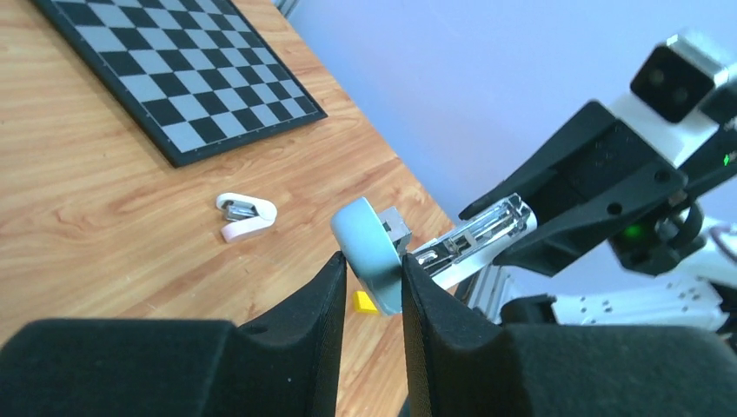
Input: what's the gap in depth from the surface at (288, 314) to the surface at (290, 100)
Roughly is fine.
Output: I'd say 21 inches.
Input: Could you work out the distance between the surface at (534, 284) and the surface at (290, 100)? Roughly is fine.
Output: Around 25 inches.
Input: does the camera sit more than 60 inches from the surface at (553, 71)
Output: No
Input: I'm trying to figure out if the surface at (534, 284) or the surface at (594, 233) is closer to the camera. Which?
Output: The surface at (594, 233) is closest.
